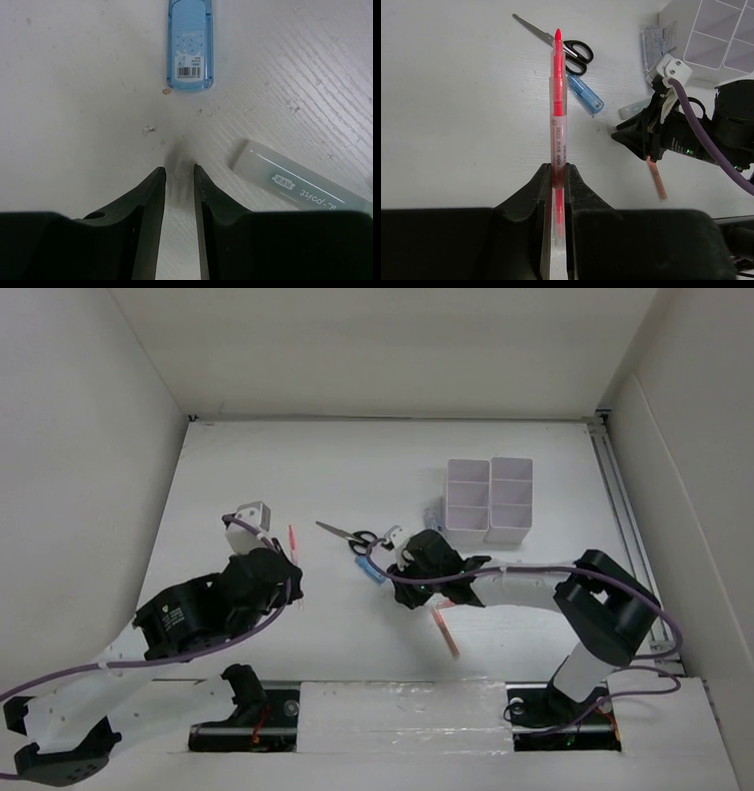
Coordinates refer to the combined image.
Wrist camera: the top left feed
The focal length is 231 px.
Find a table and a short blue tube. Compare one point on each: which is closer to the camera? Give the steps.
Table: pixel (70, 87), depth ~ 15.7 cm
Short blue tube: pixel (190, 44), depth ~ 12.6 cm
Depths: 12.6 < 15.7
Closer: short blue tube
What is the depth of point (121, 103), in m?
0.152
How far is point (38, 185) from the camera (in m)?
0.176
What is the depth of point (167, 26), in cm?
13.8
